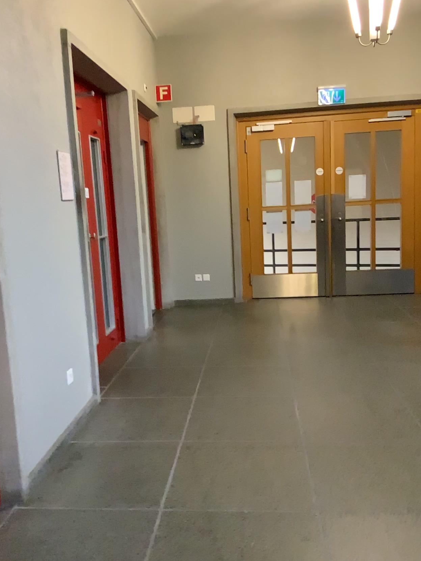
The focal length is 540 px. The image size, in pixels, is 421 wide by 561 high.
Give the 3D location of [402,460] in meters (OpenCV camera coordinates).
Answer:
(0.99, 0.92, 2.79)

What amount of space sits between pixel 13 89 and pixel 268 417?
2355 mm

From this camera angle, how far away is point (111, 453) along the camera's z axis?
2984 mm

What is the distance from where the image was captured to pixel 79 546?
7.17 feet

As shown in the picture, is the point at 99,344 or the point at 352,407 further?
the point at 99,344

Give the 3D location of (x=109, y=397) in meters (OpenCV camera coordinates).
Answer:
(-0.71, 0.82, 3.80)

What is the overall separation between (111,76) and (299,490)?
11.8 ft

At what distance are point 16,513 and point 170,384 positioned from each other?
5.53 feet

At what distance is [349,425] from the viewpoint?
321cm

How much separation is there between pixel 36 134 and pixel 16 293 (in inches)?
35.8

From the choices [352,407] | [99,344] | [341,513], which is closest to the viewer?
[341,513]

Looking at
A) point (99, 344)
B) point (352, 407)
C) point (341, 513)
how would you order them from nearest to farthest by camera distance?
point (341, 513)
point (352, 407)
point (99, 344)

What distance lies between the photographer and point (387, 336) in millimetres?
4938

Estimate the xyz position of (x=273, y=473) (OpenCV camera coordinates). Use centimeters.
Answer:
(32, 96, 271)

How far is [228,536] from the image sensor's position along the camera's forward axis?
2.22 meters

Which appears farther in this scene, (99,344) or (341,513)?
(99,344)

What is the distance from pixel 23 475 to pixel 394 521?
1696 mm

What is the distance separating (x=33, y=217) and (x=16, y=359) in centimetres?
77

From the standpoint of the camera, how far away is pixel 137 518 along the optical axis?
236 cm

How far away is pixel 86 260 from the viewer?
385 cm

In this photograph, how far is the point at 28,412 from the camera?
2653mm

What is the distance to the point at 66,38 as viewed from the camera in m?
3.45
